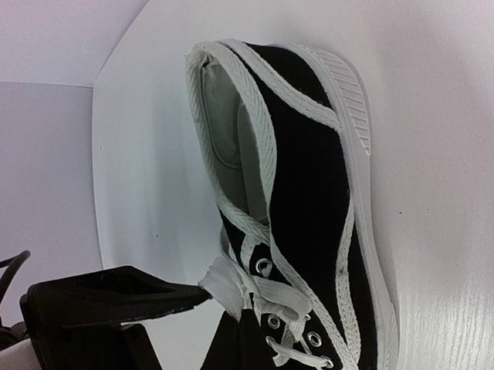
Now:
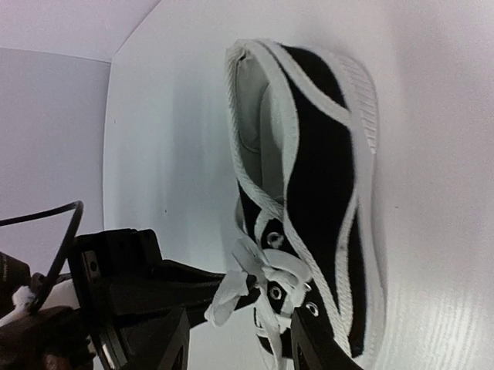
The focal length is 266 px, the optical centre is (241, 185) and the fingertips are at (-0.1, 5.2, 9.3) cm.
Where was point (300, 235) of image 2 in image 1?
[290, 262]
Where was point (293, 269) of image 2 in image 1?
[286, 300]
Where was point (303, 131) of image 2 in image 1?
[281, 139]
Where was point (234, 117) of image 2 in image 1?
[204, 132]
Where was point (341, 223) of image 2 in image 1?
[338, 243]
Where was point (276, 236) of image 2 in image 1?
[266, 262]
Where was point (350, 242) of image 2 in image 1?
[349, 264]
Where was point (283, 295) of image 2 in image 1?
[282, 324]
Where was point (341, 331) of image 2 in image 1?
[350, 360]
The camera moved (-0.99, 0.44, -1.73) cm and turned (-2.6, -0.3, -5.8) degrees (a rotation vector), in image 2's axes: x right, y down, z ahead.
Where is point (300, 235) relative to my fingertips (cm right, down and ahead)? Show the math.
Same point in image 1: (290, 262)
Lens distortion: small
Without the rotation = (290, 262) rotated by (2.6, 0.3, 5.8) degrees = (283, 254)
Shift in y = 254 − 235 = 19 px
Pixels from centre = 254 − 185 = 69 px
Depth = (focal length × move down − pixels from centre × move ahead) / shift = (266 × 0.44 − 69 × (-1.73)) / 19 = (117.04 − (-119.37)) / 19 = 236.41 / 19 = 12.4 cm
Right of the camera = (x − centre x) × depth / focal length = (300 − 241) × 12.4 / 266 = 2.8 cm
Down from the camera = (y − centre y) × depth / focal length = (235 − 185) × 12.4 / 266 = 2.3 cm
Offset = (right, down, depth) − fingertips = (2.8, 2.3, 12.4) − (-0.1, 5.2, 9.3) = (2.9, -2.9, 3.1) cm
Would the fingertips close on that exact spot? no
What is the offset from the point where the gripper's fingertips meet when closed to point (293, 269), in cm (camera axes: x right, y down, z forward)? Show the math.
Same point in image 1: (286, 300)
Lens distortion: too large to triangulate
Depth by eye ≈ 12.2 cm
Right of the camera ≈ 2.5 cm
Down from the camera ≈ 4.0 cm
Offset = (right, down, depth) − fingertips = (2.5, 4.0, 12.2) − (-0.1, 5.2, 9.3) = (2.6, -1.2, 2.9) cm
Would the fingertips close on that exact spot? no
